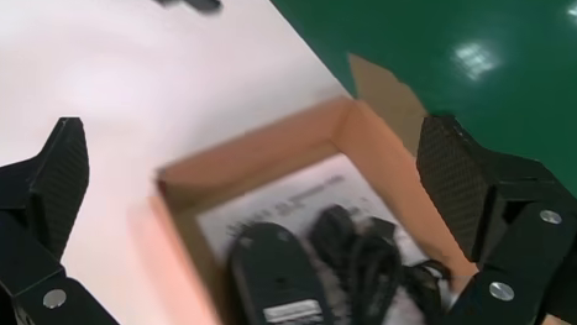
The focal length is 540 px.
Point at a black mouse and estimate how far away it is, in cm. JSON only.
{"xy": [277, 281], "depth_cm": 34.4}
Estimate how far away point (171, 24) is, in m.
0.537
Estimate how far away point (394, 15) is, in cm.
193.8
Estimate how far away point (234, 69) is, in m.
0.511
